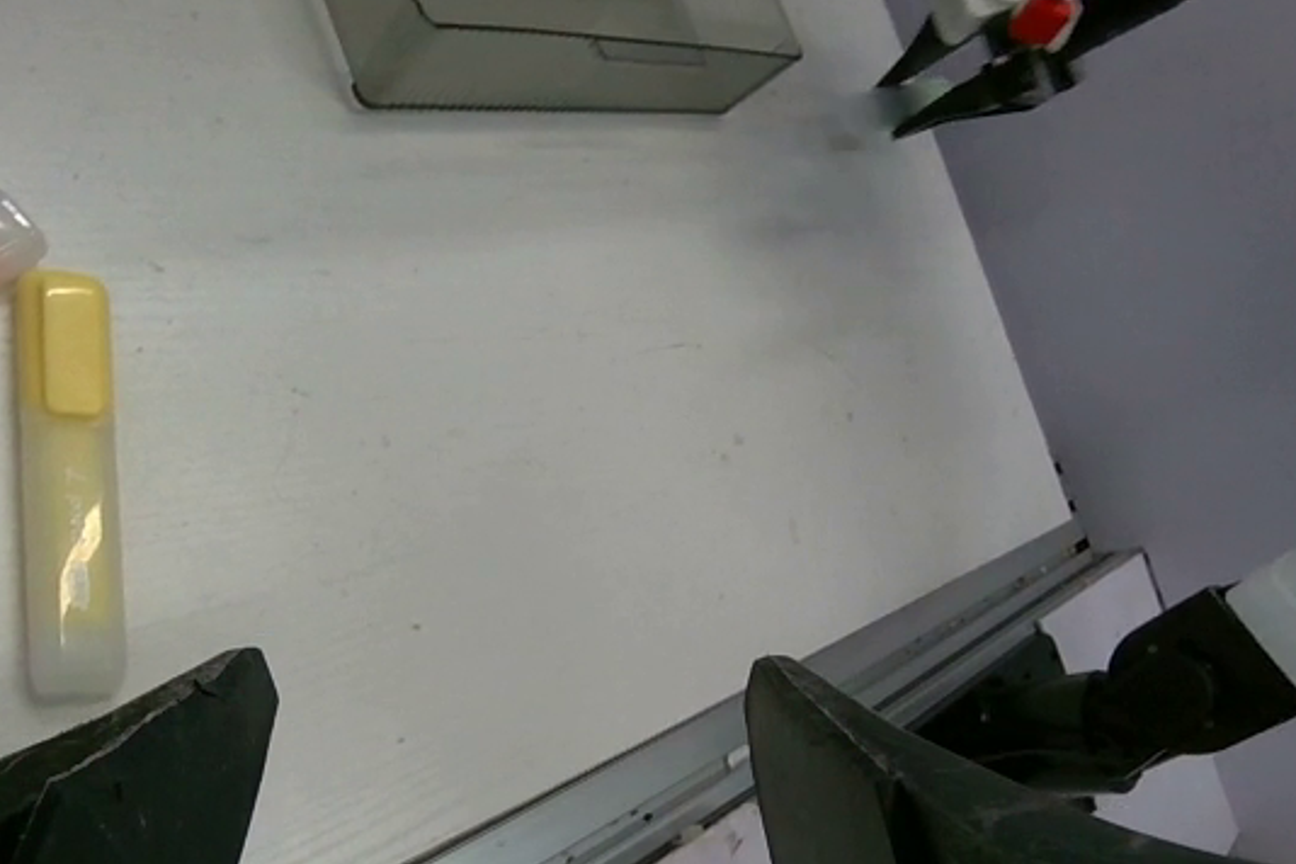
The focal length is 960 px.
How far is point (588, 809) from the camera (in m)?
0.35
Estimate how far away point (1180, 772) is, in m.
0.67
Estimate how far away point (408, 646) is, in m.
0.32
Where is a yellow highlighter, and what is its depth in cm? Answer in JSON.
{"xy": [66, 486], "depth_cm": 25.1}
